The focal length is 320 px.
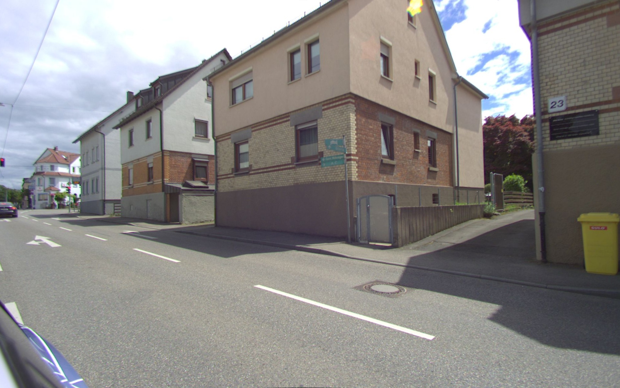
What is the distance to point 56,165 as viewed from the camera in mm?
73050

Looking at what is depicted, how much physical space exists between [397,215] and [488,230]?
3.71m

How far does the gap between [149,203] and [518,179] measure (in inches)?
1034

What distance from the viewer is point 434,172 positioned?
15.2 metres

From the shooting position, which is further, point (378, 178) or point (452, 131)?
point (452, 131)

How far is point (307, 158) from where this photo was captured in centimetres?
1197

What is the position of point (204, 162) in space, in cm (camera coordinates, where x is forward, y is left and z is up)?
(2273, 708, 210)

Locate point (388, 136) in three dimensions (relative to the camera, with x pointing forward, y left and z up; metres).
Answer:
(12.64, -3.28, 2.14)

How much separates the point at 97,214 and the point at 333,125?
30.3 metres

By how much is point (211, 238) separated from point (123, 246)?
10.0 ft

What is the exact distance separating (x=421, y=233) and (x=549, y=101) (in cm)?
482

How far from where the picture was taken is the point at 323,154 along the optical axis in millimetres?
11269

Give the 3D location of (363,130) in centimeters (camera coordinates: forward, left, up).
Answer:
(1104, -200, 208)

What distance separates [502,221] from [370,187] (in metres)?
5.62

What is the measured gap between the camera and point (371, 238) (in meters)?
9.87

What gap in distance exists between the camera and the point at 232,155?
15.3 metres

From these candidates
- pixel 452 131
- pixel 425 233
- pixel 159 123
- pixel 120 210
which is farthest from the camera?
pixel 120 210

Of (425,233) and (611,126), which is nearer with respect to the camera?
(611,126)

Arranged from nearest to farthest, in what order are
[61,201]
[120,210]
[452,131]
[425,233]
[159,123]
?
[425,233] → [452,131] → [159,123] → [120,210] → [61,201]

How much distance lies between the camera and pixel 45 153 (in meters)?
75.0

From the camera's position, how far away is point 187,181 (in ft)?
68.5

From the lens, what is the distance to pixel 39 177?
2812 inches

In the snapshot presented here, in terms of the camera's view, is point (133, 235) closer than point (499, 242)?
No
